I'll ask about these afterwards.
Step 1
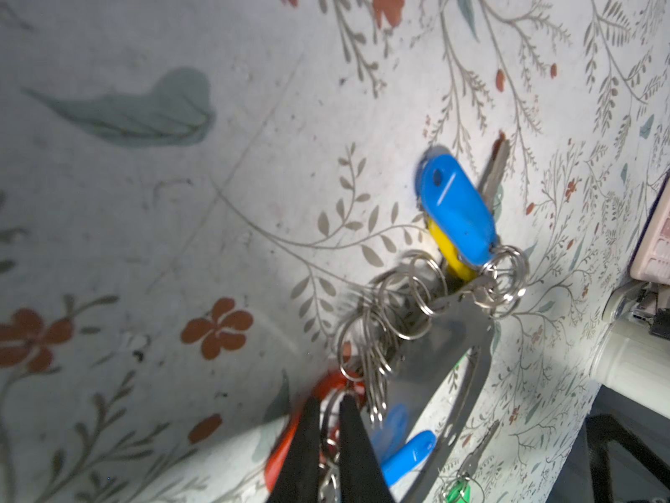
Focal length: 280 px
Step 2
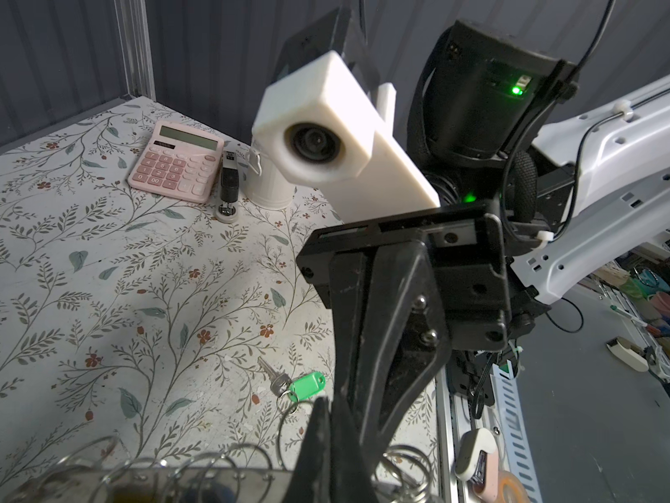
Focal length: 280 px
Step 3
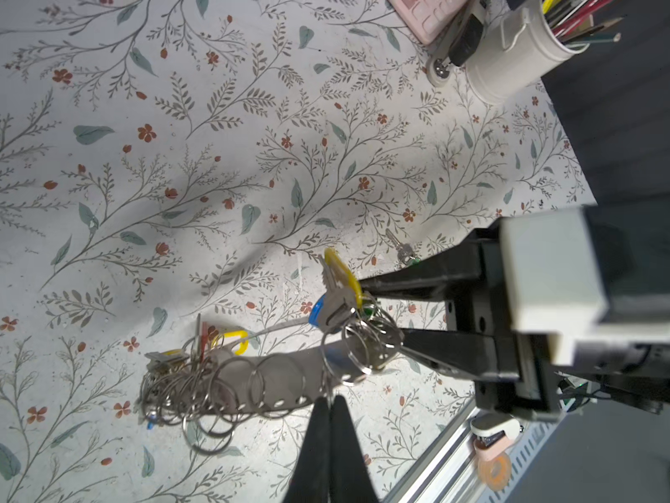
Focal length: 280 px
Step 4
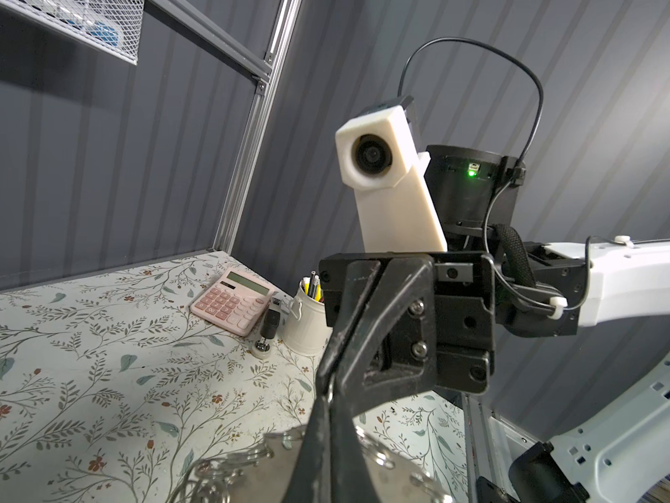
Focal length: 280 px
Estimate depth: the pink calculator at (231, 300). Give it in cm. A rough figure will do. About 57 cm
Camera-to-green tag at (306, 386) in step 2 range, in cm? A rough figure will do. About 34 cm
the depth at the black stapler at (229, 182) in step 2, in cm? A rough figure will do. About 44 cm
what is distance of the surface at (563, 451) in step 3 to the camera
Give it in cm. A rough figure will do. About 45 cm
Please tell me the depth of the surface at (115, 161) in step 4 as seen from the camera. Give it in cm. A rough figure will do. About 49 cm
